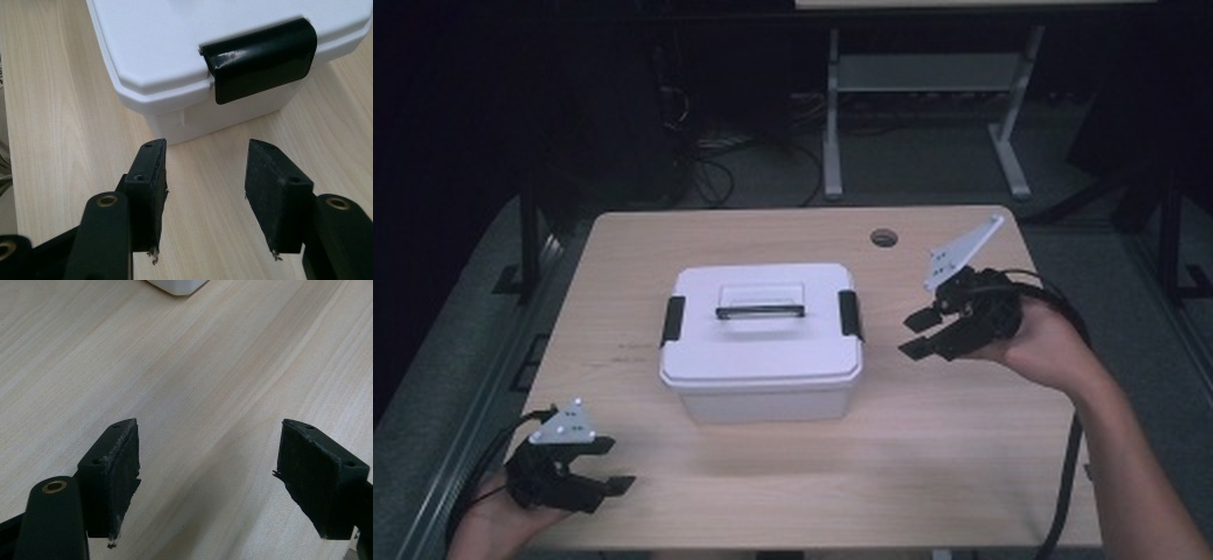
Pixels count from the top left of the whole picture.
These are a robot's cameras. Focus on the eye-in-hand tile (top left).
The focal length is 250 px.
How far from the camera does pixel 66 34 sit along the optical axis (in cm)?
32.9

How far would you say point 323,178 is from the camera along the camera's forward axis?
27.5cm

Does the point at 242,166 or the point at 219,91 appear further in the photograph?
the point at 242,166

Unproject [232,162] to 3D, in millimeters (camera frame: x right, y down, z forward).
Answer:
(50, 25, 278)

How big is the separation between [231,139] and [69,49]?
235mm

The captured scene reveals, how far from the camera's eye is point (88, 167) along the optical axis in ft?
0.90

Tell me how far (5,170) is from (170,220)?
31.7cm

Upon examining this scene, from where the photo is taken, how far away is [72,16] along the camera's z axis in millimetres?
337

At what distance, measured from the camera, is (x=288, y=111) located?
0.30 meters

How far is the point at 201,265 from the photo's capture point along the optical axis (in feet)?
0.81

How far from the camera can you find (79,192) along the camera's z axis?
26.7cm

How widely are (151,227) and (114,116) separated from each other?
0.24 m

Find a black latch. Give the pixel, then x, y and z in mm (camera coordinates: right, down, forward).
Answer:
[258,59], at (42, -48, 150)

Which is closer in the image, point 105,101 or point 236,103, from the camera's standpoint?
point 236,103

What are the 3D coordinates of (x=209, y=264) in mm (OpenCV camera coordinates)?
(22, 121, 247)

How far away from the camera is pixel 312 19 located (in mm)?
157

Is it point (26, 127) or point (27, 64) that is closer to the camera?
point (26, 127)

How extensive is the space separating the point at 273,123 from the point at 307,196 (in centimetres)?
23.3
